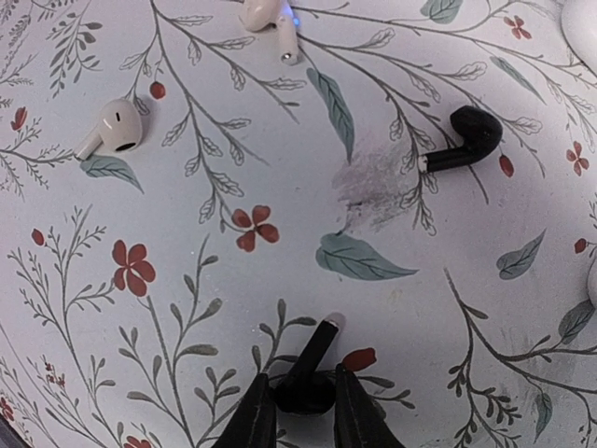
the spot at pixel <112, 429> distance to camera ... 3.8 in.
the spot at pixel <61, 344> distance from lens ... 3.9 in.
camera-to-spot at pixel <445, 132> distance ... 3.8 in.
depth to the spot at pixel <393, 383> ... 3.7 in.
